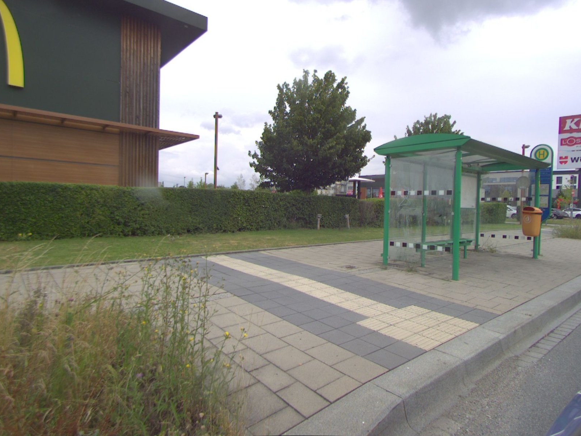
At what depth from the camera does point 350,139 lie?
14.0 m

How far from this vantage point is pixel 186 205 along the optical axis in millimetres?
11278

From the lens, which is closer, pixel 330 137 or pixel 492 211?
pixel 330 137

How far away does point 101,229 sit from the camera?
9872 mm

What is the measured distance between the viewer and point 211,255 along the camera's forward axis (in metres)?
7.78

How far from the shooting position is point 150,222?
10629mm

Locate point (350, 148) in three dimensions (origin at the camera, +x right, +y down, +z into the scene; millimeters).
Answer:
(2369, -2630, 14029)

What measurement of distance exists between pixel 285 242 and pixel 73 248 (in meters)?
4.98

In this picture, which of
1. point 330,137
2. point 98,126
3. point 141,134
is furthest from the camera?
point 141,134

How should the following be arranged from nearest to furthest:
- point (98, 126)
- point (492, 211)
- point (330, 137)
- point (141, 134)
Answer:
1. point (330, 137)
2. point (98, 126)
3. point (141, 134)
4. point (492, 211)

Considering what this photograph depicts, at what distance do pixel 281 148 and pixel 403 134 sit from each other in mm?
7841

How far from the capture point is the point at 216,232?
38.8 feet

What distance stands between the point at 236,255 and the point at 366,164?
8.79 meters

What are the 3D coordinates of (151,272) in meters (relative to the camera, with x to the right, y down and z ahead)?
(-2.27, 0.86, 5.99)

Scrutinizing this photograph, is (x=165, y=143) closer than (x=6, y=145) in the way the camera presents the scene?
No

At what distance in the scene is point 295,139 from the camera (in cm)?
1350

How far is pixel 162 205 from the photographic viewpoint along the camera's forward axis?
1076 cm

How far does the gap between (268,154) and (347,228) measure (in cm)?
423

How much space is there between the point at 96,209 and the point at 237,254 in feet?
14.5

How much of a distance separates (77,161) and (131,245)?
841 cm

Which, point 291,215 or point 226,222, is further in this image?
point 291,215

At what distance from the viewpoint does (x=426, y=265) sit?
24.2ft

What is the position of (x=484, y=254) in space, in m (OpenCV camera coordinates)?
(5.02, 0.90, 9.17)
